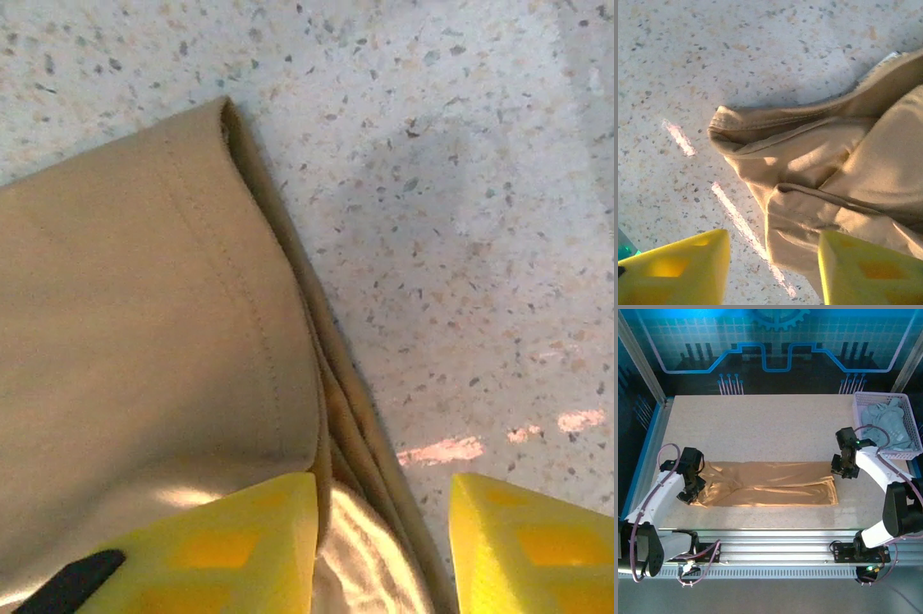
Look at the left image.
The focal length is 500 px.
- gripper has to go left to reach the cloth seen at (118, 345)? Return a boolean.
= true
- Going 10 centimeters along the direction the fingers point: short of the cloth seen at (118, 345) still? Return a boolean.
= false
